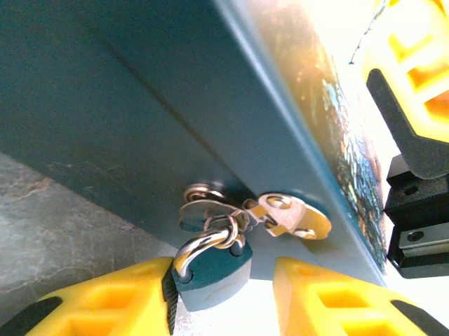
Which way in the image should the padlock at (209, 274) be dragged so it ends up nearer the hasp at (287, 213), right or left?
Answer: right
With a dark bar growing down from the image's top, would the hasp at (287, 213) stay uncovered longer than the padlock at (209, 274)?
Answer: no
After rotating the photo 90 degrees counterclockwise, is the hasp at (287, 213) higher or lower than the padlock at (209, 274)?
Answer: higher
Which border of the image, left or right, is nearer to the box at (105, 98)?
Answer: left
